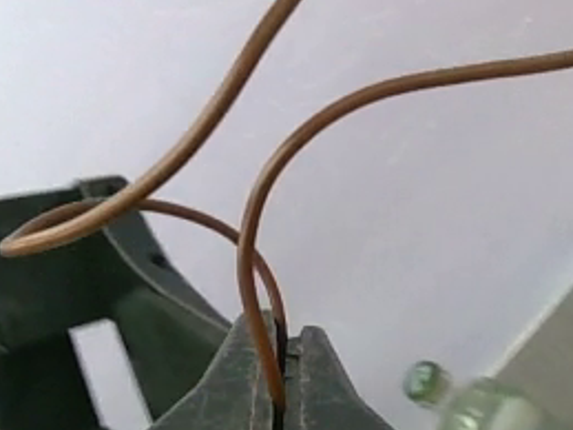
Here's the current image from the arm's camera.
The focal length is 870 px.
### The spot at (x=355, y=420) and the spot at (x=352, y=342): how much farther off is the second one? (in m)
0.691

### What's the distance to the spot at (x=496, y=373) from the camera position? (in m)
0.747

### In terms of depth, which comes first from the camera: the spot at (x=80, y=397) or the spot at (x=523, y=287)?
spot at (x=80, y=397)

